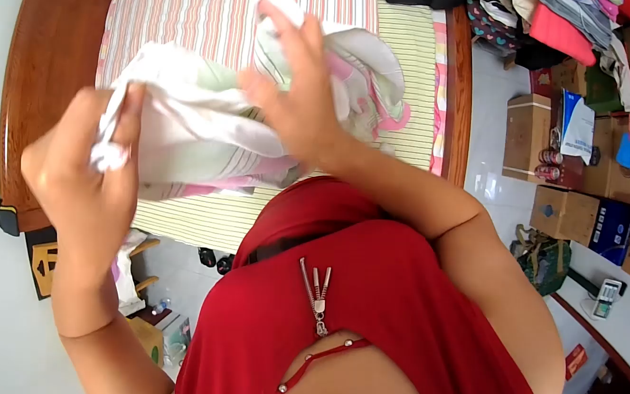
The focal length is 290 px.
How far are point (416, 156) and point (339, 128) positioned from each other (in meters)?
1.158

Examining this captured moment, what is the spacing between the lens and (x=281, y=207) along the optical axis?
44.4cm

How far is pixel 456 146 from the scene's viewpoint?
115.6cm

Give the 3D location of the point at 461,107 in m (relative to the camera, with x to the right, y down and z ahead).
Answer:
(0.659, -0.370, 1.125)

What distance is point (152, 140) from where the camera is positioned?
17.3cm

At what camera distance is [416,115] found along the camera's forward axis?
1.278m

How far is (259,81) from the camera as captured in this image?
0.191 m

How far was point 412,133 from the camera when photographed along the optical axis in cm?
129.9

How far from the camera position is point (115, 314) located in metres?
0.274

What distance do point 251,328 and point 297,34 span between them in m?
0.264

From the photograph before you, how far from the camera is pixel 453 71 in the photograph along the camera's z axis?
3.698 ft

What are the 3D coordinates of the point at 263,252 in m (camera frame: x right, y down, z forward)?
(-0.065, 0.072, 0.372)

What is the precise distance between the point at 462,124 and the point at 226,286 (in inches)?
46.81

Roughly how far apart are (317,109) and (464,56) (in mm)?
1216

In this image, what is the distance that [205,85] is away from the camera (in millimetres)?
247

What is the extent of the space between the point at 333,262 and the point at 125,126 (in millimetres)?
215

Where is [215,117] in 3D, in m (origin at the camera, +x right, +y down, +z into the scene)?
(-0.071, -0.057, 0.196)
